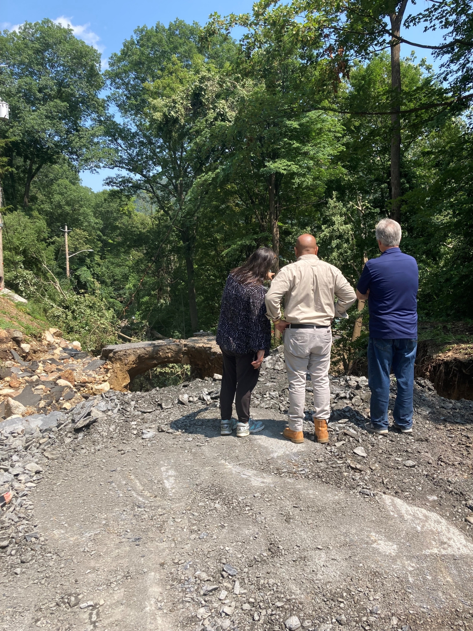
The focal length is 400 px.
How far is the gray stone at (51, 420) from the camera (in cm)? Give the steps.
Edge pixels: (39, 429), (65, 413)
True span ≈ 38.3 cm
Span in pixels = sqrt((65 - 39)^2 + (429 - 413)^2) = 31 px
Distance = focal length * true span / span in pixels = 400 * 38.3 / 31 = 494.2 cm
